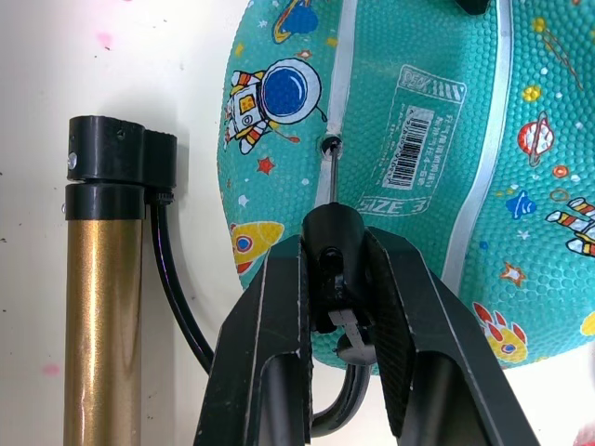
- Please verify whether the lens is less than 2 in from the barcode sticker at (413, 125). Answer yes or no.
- no
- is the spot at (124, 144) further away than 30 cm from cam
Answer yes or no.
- no
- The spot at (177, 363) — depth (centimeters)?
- Depth: 16.4 cm.
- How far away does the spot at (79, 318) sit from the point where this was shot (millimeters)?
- I'd say 132 mm.
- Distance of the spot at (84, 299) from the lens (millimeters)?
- The depth is 132 mm.
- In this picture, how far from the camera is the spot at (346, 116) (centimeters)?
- The camera is 11.6 cm from the spot at (346, 116).
